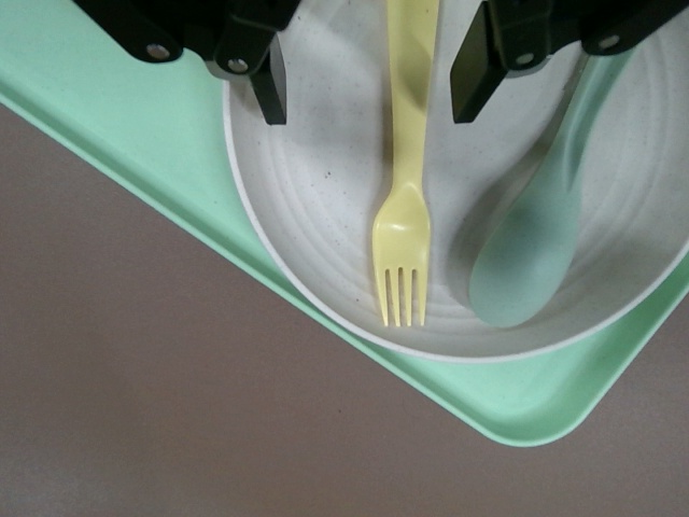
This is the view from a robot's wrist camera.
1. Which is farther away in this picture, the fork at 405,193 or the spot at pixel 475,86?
The fork at 405,193.
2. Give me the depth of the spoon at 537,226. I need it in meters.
It's 0.163 m away.
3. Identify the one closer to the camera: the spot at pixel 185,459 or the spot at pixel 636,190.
It looks like the spot at pixel 636,190 is nearer.
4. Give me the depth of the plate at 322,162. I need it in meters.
It's 0.180 m away.
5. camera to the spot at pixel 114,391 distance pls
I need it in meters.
Its depth is about 0.198 m.
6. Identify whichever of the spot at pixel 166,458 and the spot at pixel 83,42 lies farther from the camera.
That's the spot at pixel 166,458.
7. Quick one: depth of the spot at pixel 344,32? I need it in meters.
The depth is 0.173 m.
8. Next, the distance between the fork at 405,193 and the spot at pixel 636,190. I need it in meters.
Around 0.097 m, point to point.
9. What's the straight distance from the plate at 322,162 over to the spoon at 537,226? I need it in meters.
That's roughly 0.091 m.
